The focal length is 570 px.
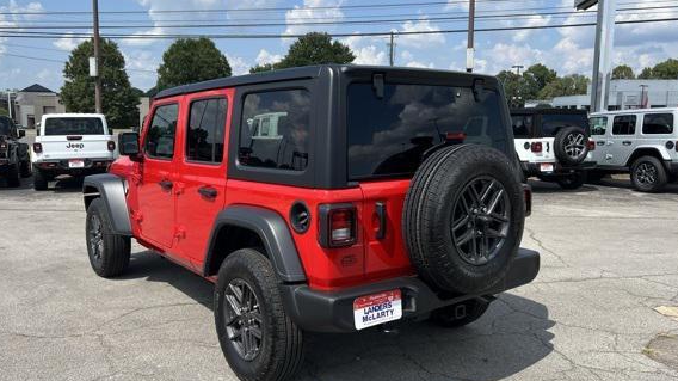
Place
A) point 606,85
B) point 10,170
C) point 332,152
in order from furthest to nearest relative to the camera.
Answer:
point 606,85 > point 10,170 > point 332,152

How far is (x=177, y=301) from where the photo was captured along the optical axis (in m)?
5.11

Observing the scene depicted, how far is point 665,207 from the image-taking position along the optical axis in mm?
11157

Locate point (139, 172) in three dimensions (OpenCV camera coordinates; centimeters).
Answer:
(-182, -16, 514)

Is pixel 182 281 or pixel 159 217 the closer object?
pixel 159 217

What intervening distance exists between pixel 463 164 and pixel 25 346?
3.35 metres

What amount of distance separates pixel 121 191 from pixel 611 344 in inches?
176

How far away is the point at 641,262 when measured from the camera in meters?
6.67

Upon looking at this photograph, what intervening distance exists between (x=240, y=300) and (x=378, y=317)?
95 cm

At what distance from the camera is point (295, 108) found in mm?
3262

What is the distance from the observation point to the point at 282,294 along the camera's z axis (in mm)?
3130

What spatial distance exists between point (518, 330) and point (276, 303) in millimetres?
2233

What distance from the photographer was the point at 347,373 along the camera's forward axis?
3678 mm

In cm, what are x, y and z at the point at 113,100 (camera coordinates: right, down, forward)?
(-2395, -953, 6015)

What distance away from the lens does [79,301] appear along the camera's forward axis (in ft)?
16.7

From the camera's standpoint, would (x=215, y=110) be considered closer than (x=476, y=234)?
No

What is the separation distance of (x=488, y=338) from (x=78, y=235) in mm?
6143

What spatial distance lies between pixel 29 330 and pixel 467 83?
3764 mm

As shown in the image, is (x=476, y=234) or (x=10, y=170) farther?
(x=10, y=170)

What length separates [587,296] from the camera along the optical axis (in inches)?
210

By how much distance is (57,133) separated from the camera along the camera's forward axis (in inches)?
520

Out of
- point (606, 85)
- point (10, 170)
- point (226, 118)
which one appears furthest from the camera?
point (606, 85)

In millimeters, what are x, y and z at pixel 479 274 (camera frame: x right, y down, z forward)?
(782, 466, 3182)
